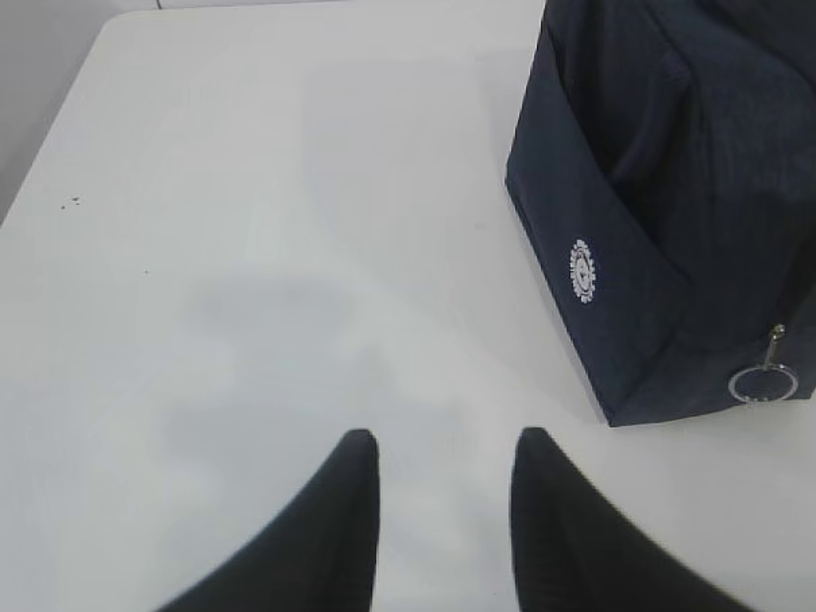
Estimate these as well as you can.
how far is the hand from the bag at column 702, row 202 at the finger tips
a. 110 mm
b. 71 mm
c. 172 mm
=> c
